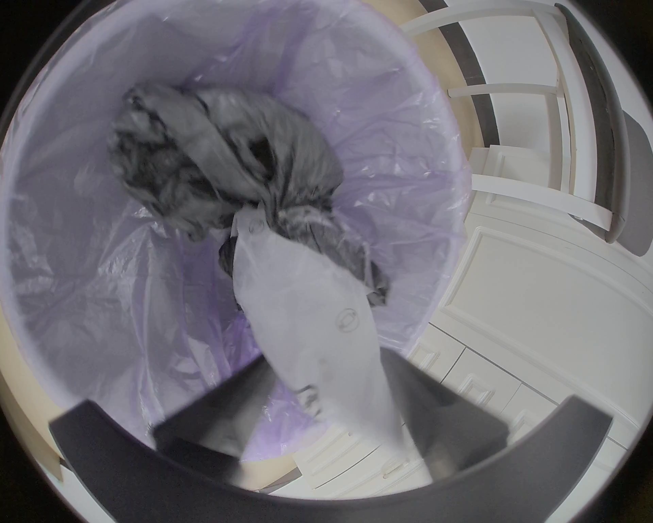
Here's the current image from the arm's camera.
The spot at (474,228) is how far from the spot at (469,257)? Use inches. approx. 4 in
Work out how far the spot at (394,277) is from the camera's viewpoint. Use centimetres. approx. 13 cm
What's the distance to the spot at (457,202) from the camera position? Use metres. approx. 0.09 m
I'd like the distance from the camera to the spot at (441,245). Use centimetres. approx. 11 cm
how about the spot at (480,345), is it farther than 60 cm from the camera no
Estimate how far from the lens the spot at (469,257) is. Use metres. approx. 0.46 m
